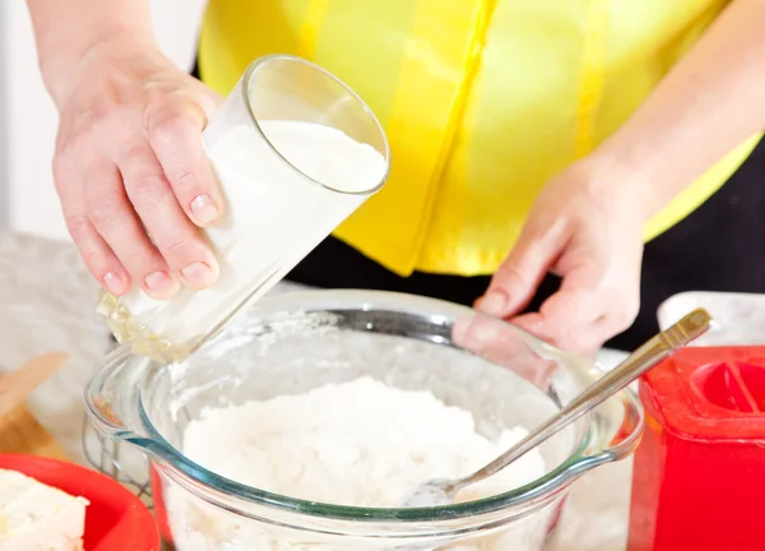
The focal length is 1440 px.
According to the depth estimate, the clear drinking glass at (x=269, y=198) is sixty-three centimetres from the camera.
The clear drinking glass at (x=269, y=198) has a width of seven centimetres.
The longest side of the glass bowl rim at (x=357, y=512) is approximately twenty-three centimetres.
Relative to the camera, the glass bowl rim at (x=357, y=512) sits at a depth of fifty-nine centimetres.
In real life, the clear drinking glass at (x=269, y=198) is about fifteen centimetres long.
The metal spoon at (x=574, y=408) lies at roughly sixty-six centimetres from the camera.
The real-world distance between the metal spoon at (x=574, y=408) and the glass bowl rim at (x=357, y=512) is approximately thirteen centimetres.
